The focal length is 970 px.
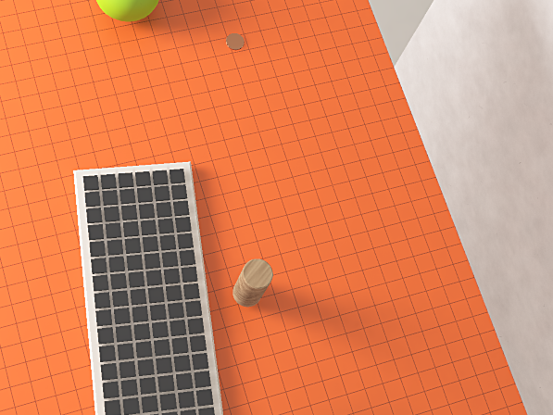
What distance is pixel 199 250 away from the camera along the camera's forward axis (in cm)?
105.7

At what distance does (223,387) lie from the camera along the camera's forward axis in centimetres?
102.5

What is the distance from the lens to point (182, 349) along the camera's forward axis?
101.4 cm

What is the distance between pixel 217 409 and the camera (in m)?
1.002

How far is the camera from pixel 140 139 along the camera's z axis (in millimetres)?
1104

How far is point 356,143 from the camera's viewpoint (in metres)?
1.149

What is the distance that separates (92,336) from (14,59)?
1.114 feet

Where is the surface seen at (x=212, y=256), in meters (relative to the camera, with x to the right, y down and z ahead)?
(-0.071, 0.054, 1.072)

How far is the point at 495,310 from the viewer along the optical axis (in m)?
1.861

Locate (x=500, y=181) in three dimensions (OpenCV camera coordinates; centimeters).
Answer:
(39.4, -4.6, 172.0)

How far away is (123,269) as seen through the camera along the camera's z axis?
1032 mm

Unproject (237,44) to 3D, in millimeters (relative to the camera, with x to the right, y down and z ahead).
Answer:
(-47, -195, 1164)

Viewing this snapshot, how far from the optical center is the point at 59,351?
3.308ft
